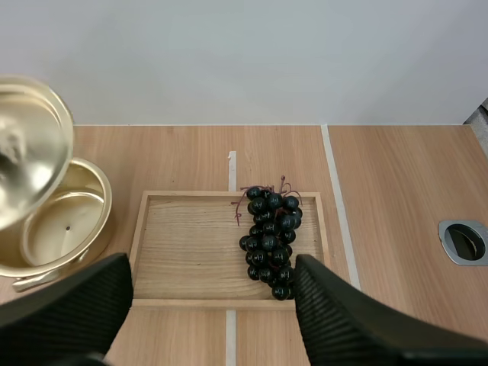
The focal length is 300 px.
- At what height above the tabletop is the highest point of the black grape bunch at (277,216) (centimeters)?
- 6.2 cm
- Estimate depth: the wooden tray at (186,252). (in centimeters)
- 40.3 cm
